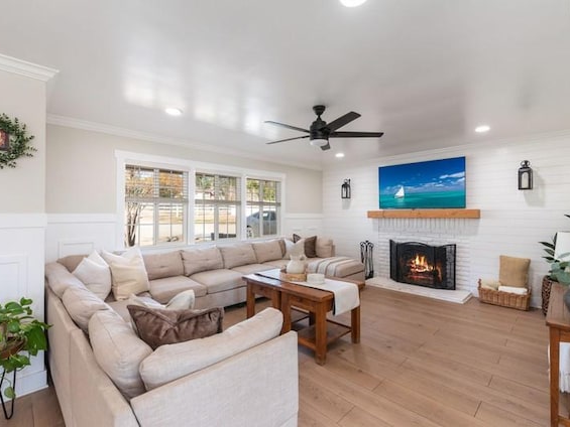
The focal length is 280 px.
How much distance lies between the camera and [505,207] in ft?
14.4

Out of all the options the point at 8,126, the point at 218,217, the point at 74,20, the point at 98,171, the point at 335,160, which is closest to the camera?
the point at 74,20

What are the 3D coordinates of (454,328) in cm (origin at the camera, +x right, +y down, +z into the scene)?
(200, 137, 339)

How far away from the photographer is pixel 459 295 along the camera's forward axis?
452 cm

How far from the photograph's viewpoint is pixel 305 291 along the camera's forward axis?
2.79 m

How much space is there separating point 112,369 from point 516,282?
5032mm

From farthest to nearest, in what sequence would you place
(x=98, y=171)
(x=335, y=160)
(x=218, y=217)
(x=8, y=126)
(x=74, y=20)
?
1. (x=335, y=160)
2. (x=218, y=217)
3. (x=98, y=171)
4. (x=8, y=126)
5. (x=74, y=20)

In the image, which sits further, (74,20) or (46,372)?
(46,372)

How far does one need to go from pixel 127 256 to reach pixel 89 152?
1424 mm

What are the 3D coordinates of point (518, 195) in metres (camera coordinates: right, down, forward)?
(3.47, -0.26, 4.28)

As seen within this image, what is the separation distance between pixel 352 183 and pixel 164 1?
17.1ft

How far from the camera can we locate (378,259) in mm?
5814

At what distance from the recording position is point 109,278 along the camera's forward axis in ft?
9.61

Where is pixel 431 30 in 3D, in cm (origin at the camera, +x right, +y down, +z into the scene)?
(91, -114, 178)

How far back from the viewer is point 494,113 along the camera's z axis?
3.26m

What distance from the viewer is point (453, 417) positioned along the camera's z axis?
6.36 ft

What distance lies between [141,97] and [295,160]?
3.62 meters

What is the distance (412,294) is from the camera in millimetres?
4734

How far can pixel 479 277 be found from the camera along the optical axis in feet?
15.2

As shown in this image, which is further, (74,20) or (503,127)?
(503,127)

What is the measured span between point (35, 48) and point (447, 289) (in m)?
5.86

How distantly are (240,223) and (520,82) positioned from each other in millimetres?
4190

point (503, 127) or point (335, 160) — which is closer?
point (503, 127)
